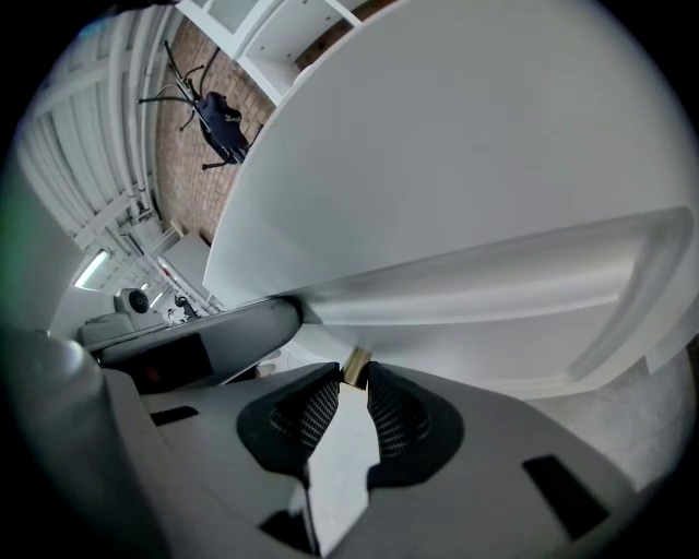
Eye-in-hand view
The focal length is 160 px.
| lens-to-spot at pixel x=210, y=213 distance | 134 cm |
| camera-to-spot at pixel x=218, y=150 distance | 42 cm |
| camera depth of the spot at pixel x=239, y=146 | 44 cm |
